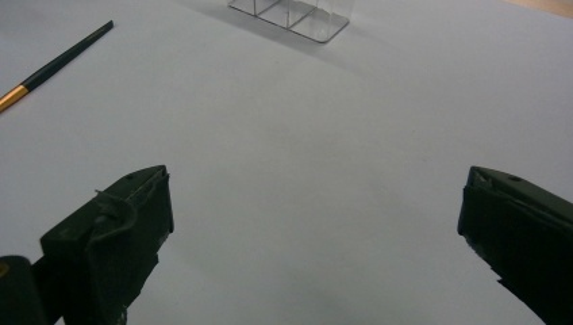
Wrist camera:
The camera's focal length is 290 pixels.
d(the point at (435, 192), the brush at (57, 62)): 0.322 m
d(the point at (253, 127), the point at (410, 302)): 0.151 m
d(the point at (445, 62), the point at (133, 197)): 0.298 m
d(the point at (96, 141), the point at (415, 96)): 0.253 m
